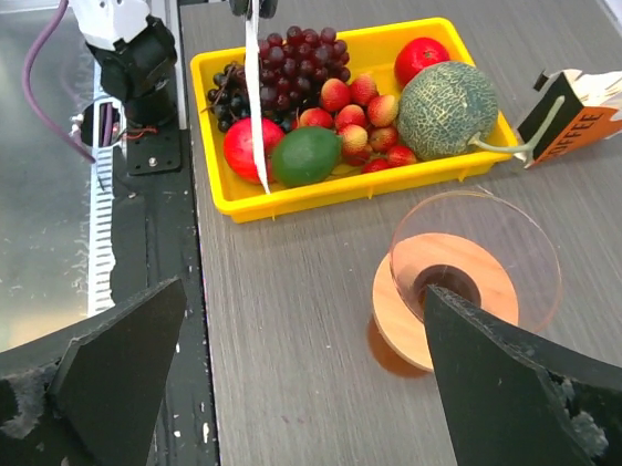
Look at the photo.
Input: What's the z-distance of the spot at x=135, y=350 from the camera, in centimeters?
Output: 11.0 centimeters.
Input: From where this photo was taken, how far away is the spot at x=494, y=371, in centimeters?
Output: 9.4 centimeters.
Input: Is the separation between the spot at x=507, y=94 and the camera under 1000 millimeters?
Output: Yep.
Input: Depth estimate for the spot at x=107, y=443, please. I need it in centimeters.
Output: 9.5 centimeters.
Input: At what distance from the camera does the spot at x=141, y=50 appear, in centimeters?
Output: 48.4 centimeters.
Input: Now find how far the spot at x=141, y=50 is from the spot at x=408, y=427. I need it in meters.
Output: 0.499 meters.
